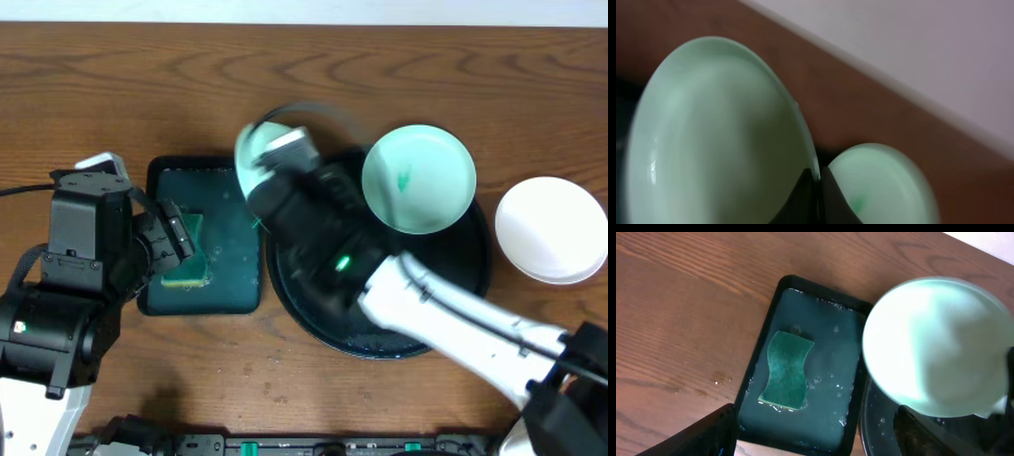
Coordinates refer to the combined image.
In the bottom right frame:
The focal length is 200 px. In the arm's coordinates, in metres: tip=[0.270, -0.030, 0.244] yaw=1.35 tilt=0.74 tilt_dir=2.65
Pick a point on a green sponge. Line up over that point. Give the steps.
Green sponge: pixel (787, 370)
Spot straight below the gripper: (781, 401)
Gap right in the picture ≈ 0.007 m
Gap up in the picture ≈ 0.048 m
Picture right, in the arm's axes = (cos(yaw), sin(yaw)) = (cos(1.35), sin(1.35)) = (0.219, 0.976)
Picture up, in the arm's axes = (-sin(yaw), cos(yaw)) = (-0.976, 0.219)
Move = gap right · picture right + gap up · picture up = 0.007 · (0.219, 0.976) + 0.048 · (-0.976, 0.219) = (-0.045, 0.017) m
New position = tip + move = (0.270, -0.030) + (-0.045, 0.017) = (0.225, -0.013) m
Distance to move = √((-0.045)² + 0.017²) = 0.048 m
Already lined up (within 0.02 m)? 0.048 ≥ 0.02, so no
